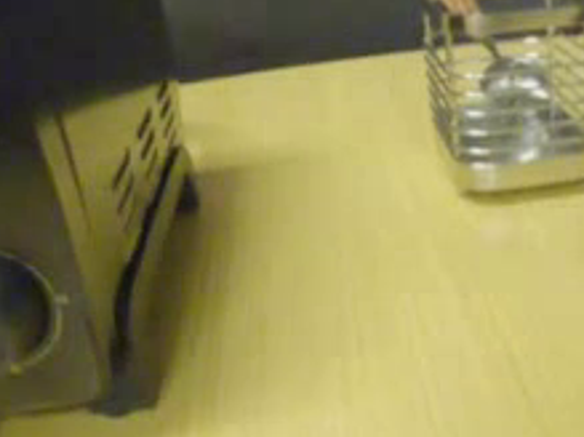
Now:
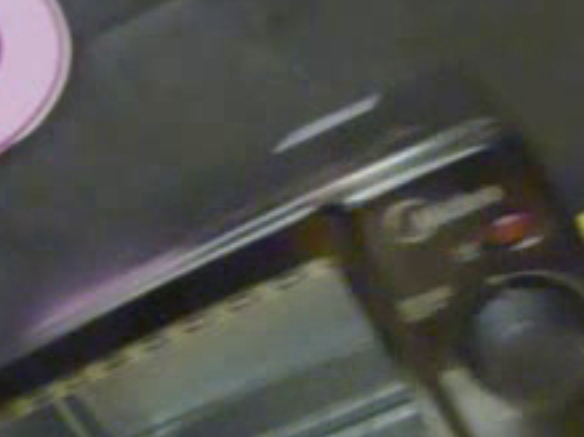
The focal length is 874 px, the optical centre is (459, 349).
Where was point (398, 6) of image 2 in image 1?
out of view
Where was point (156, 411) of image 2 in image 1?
out of view
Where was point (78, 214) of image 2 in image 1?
out of view
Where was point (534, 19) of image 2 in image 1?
out of view
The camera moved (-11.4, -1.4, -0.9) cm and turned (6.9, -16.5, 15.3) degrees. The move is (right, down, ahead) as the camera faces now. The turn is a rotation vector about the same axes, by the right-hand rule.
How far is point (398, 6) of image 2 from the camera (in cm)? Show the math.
In image 1: out of view, so can't triangulate
Depth by eye ≈ 64.4 cm
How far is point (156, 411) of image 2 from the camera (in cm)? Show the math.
In image 1: out of view, so can't triangulate
Depth by eye ≈ 47.2 cm
